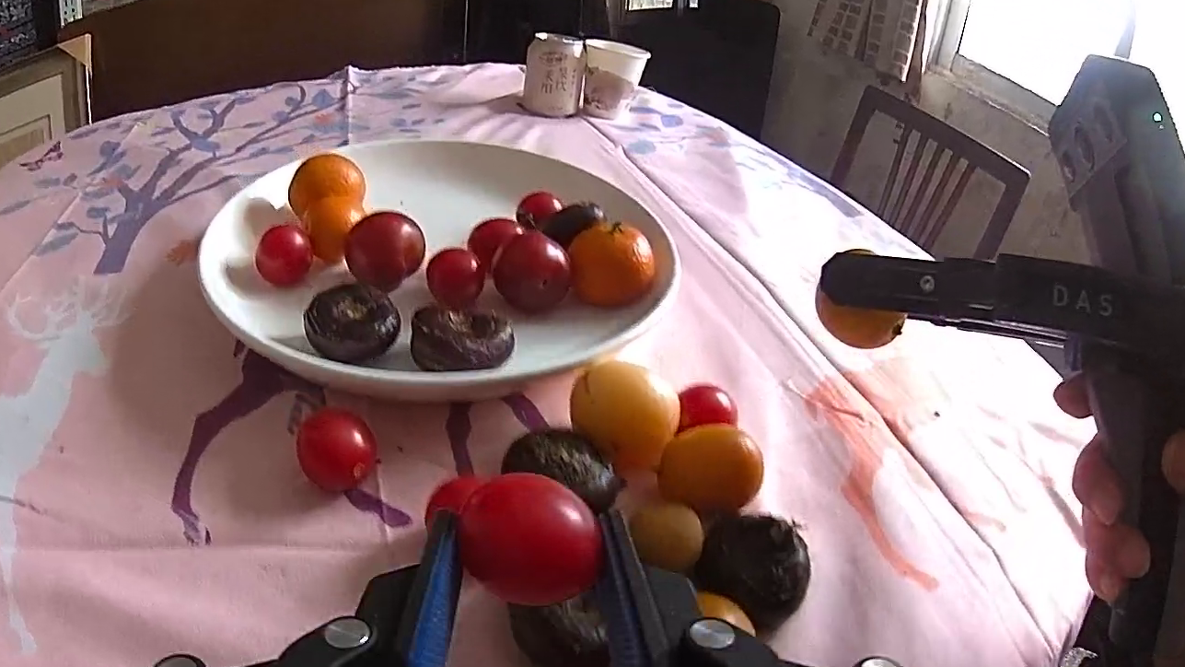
In a horizontally flipped, selfie-style version of this photo, is the small red tomato located at [332, 444] on the left or right?
Answer:
Right
In a left-right flipped copy of this picture, which side would the small red tomato located at [332, 444] be on relative to the red cherry tomato located at [527, 536], right or left?
Answer:
Right
If two balls were rolled at equal speed straight from the camera, one to the small red tomato located at [332, 444] and one to the red cherry tomato located at [527, 536], which object would be hit later, the red cherry tomato located at [527, 536] or the small red tomato located at [332, 444]?
Answer:
The small red tomato
